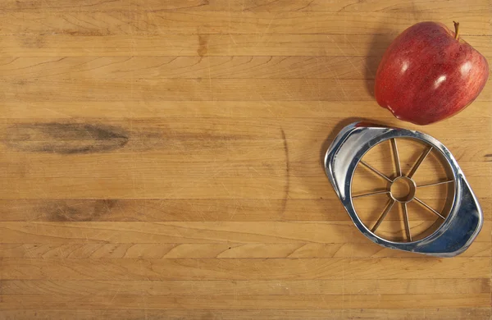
Operator: Estimate depth: the red apple. Tell me briefly.
Robot: 52 cm or so.
Operator: Does pixel (479, 25) fall at a range of less than 90 cm from the camera? Write 1 for yes and 0 for no.
Robot: 1
Operator: Estimate depth: the stainless steel utensil. Answer in a sentence.
Robot: The camera is 57 cm from the stainless steel utensil.
Operator: Let me know the depth of the apple slicer. Tell me briefly.
Robot: Roughly 58 cm from the viewpoint.
